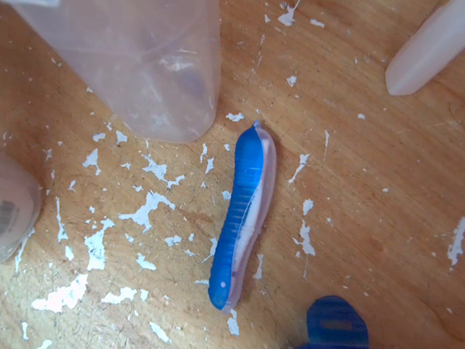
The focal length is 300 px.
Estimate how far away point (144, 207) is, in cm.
19.9
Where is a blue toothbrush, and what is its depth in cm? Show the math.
Pixel: (242, 215)
Opposite edges: (226, 214), (264, 221)
Size in the image = √((264 - 226)² + (221 - 214)²) = 39 px
Physical size ≈ 2.3 cm
Depth = focal length · physical size / size in the image = 300 · 2.3 / 39 = 17.7 cm
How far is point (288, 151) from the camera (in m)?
0.199
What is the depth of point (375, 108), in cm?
19.9
